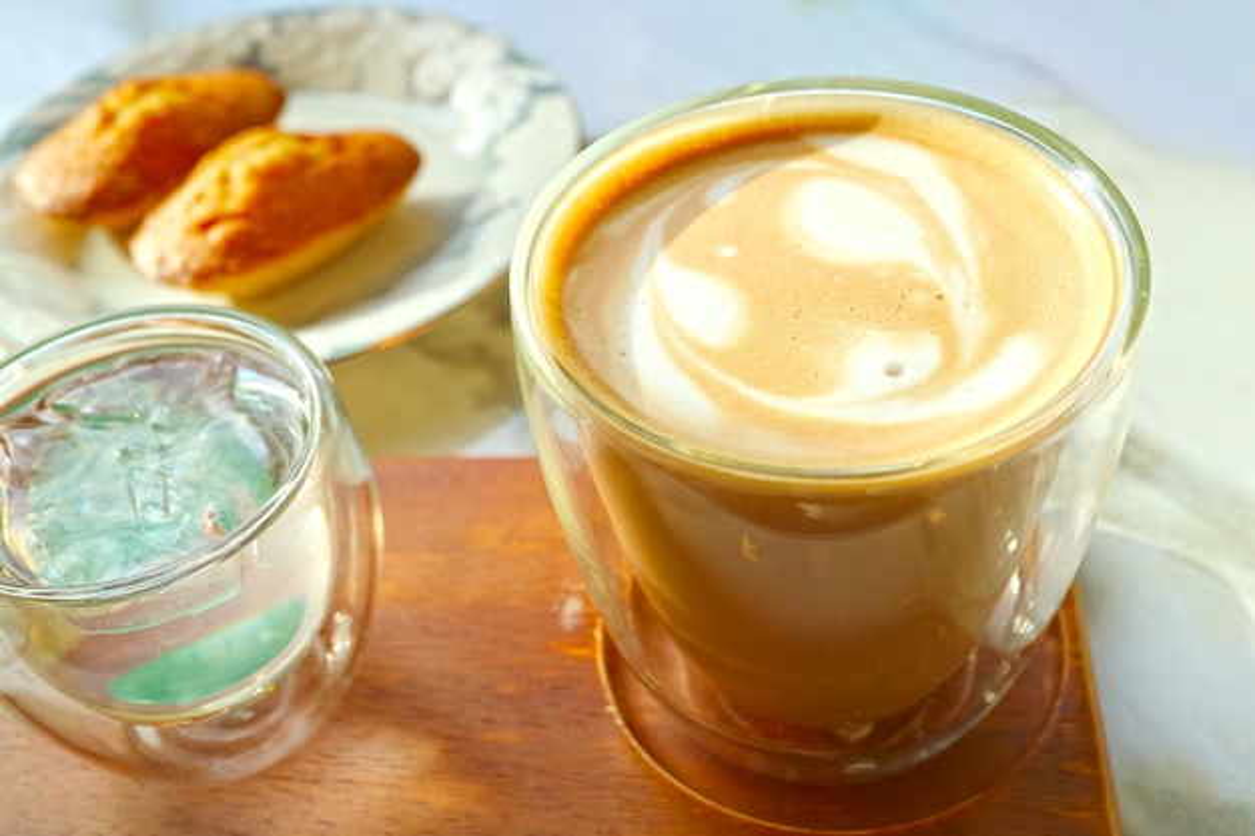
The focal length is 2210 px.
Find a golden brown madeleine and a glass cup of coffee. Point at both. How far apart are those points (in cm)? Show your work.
Golden brown madeleine: pixel (271, 209), depth ≈ 44.8 cm
Glass cup of coffee: pixel (824, 409), depth ≈ 29.9 cm
Gap in the image plane ≈ 10.7 cm
Depth gap = 44.8 - 29.9 = 14.9 cm
Distance = √(gap in the image plane² + depth gap²) = √(10.7² + 14.9²) = 18.3 cm
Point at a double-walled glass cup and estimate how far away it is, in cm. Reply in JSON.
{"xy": [794, 542], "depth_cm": 29.5}
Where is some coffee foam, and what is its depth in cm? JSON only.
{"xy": [839, 287], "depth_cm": 31.5}
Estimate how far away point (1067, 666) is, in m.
0.344
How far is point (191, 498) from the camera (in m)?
0.335
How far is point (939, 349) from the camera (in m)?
0.304
